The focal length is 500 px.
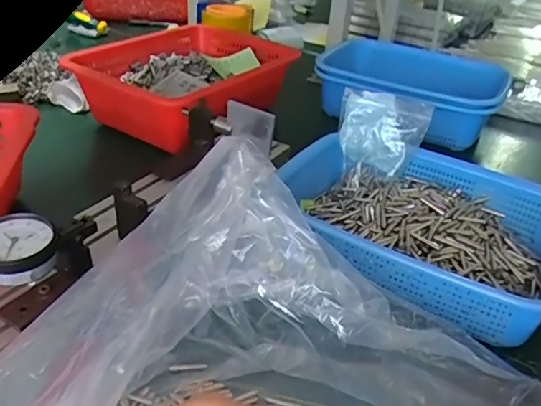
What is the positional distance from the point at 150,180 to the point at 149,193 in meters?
0.015

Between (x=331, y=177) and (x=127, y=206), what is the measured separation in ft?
0.830

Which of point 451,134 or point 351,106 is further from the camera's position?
point 451,134

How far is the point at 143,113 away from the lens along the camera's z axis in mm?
649

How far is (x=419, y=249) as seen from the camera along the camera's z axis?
1.547 feet

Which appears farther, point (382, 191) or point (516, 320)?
point (382, 191)

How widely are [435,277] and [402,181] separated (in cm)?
19.4

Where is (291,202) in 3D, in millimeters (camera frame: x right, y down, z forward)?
(15, 0, 343)

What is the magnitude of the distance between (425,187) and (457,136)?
238 millimetres

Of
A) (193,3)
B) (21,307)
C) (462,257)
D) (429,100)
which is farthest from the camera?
(193,3)

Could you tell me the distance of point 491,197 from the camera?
21.15 inches

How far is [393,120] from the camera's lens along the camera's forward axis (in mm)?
557

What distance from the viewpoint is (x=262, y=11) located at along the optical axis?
3.883 ft

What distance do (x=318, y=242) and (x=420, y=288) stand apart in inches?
4.99

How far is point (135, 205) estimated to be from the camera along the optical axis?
1.447 ft

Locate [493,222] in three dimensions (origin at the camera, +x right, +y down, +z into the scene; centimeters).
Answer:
(23.9, 2.1, 53.4)

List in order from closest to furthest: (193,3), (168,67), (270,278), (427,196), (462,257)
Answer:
(270,278), (462,257), (427,196), (168,67), (193,3)

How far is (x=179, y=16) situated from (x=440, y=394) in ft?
3.589

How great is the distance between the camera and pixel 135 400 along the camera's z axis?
13.91 inches

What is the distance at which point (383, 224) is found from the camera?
501 millimetres

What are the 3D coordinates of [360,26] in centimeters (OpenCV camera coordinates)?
(25.8, -50.6, 142.6)

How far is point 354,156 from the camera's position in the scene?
585mm

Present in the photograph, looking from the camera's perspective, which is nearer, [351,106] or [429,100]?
[351,106]
